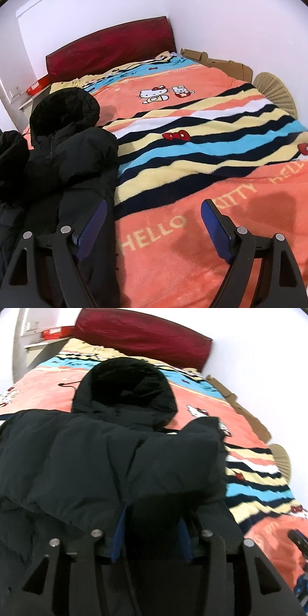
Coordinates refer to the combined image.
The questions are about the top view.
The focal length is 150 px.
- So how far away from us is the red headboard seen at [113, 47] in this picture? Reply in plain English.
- The distance from the camera to the red headboard seen at [113, 47] is 121cm.
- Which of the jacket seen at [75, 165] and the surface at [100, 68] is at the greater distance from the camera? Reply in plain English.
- Seen from the camera, of the jacket seen at [75, 165] and the surface at [100, 68] the further one is the surface at [100, 68].
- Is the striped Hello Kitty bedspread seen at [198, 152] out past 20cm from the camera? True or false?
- True
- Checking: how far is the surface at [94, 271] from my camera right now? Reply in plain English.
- The surface at [94, 271] sits 13cm from the camera.
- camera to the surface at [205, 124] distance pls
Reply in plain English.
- The z-distance from the camera to the surface at [205, 124] is 39cm.
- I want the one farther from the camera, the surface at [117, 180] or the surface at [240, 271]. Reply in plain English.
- Measured from the camera, the farther of the surface at [117, 180] and the surface at [240, 271] is the surface at [117, 180].
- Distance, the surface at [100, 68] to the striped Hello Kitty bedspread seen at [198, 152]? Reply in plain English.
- Straight-line distance, the surface at [100, 68] to the striped Hello Kitty bedspread seen at [198, 152]: 153cm.
